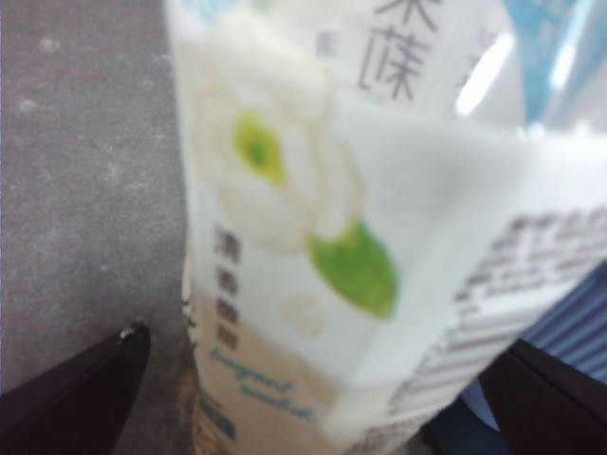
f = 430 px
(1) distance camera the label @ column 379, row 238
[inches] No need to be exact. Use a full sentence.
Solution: The distance from the camera to the label @ column 379, row 238 comes out to 3 inches.
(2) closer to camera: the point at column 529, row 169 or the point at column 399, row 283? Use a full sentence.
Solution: Of the point at column 529, row 169 and the point at column 399, row 283, the lower depth value goes to the point at column 399, row 283.
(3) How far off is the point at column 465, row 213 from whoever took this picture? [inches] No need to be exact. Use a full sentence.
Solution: The distance from the camera to the point at column 465, row 213 comes out to 4 inches.
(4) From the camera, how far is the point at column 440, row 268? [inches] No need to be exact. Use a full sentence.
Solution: The depth at the point at column 440, row 268 is 3 inches.
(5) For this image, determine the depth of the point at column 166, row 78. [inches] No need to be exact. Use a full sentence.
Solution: The distance from the camera to the point at column 166, row 78 comes out to 13 inches.
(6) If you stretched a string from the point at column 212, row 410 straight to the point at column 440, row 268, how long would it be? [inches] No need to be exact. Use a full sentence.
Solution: From the point at column 212, row 410 to the point at column 440, row 268 it is 3 inches.
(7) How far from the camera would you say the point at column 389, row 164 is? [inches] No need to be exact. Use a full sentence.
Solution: The z-distance from the camera to the point at column 389, row 164 is 4 inches.
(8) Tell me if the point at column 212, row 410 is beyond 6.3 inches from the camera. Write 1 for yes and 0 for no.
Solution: 0
